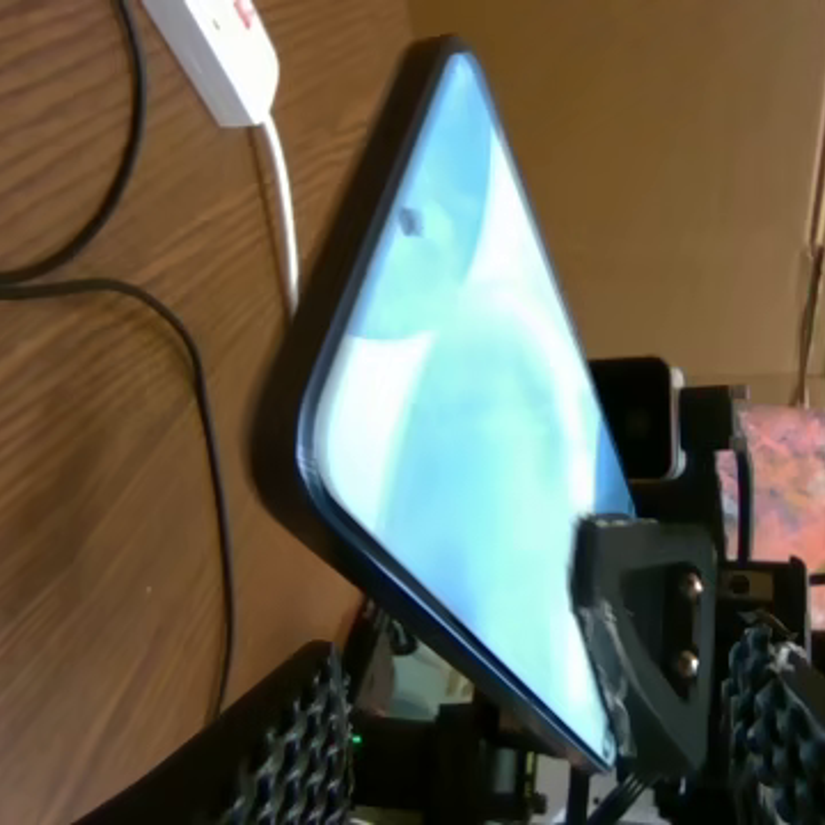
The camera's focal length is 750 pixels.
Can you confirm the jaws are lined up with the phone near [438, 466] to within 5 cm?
yep
